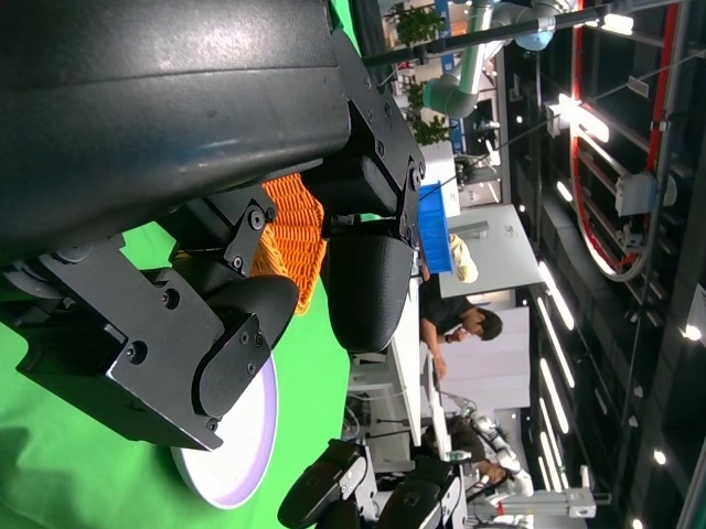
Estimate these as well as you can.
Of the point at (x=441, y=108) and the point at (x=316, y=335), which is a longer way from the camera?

the point at (x=441, y=108)

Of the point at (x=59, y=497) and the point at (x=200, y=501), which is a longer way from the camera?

the point at (x=200, y=501)

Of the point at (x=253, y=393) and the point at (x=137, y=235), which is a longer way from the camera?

the point at (x=253, y=393)

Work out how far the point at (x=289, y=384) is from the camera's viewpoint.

about 65.5 cm

